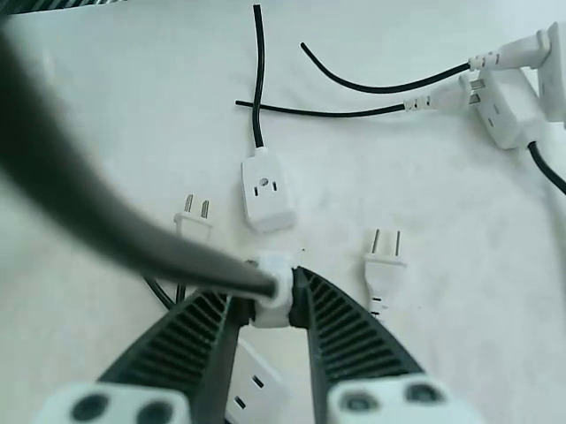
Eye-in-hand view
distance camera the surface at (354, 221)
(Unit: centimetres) Looks like 24.0 centimetres.
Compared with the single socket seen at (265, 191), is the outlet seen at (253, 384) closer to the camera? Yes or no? Yes
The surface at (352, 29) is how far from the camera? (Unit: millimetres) About 320 millimetres.
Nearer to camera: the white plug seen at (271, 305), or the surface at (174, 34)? Going with the white plug seen at (271, 305).
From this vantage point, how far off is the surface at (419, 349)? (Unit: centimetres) Roughly 20.0 centimetres from the viewpoint.
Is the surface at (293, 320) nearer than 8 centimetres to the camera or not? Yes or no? No
